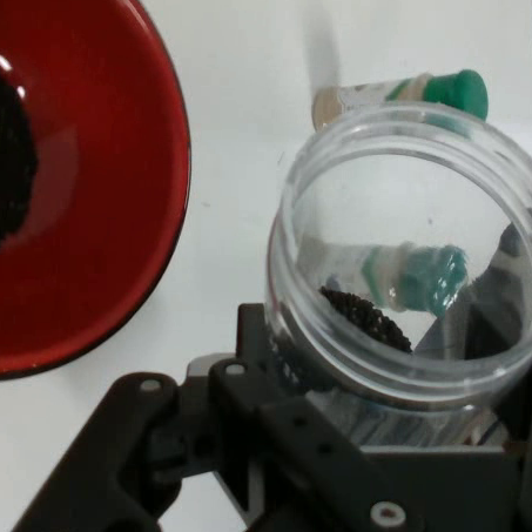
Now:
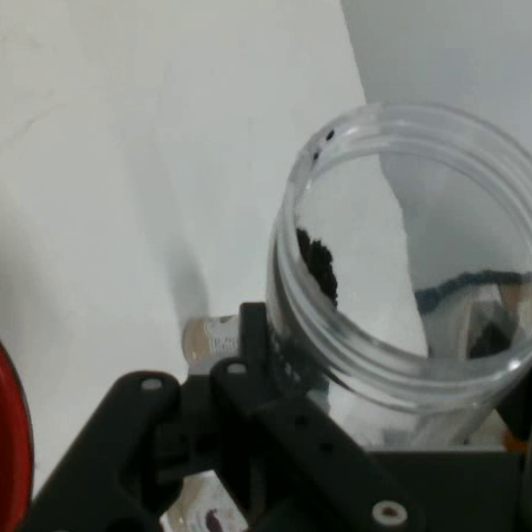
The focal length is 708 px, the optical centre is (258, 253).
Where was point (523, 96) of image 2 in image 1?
out of view
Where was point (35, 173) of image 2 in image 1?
out of view
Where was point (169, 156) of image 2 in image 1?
out of view
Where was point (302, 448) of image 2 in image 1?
on the gripper
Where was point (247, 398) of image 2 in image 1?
on the gripper
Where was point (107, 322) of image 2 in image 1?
[245, 73]
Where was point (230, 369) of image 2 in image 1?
on the gripper
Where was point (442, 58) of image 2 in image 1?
out of view
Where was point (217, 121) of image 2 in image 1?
out of view
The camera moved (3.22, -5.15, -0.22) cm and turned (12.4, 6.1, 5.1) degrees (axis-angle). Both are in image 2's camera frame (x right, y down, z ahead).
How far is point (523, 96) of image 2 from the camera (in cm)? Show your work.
In image 1: out of view, so can't triangulate
Depth ≈ 84.0 cm
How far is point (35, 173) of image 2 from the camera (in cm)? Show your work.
In image 1: out of view, so can't triangulate
Depth ≈ 39.1 cm
